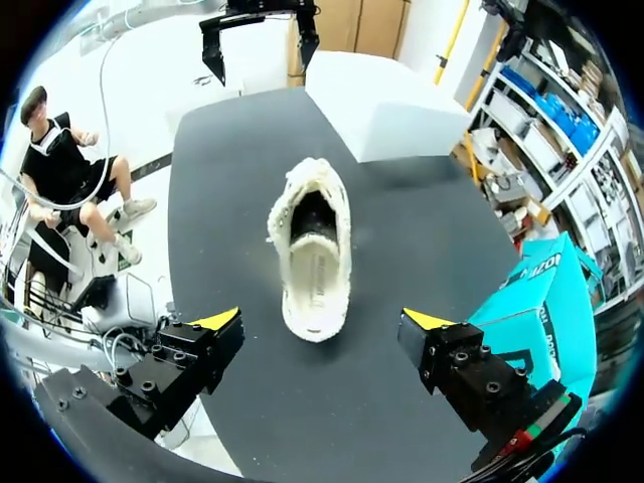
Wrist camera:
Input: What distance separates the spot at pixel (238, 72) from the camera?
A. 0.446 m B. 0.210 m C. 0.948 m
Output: C. 0.948 m
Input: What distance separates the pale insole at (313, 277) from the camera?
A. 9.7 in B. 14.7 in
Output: A. 9.7 in
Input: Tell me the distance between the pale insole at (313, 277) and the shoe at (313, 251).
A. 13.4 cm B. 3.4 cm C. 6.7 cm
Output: B. 3.4 cm
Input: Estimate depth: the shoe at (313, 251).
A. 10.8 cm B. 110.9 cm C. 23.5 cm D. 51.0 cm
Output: C. 23.5 cm
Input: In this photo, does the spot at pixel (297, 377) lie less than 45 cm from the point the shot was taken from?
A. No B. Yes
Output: B. Yes
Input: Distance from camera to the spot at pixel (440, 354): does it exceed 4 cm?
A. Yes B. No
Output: A. Yes
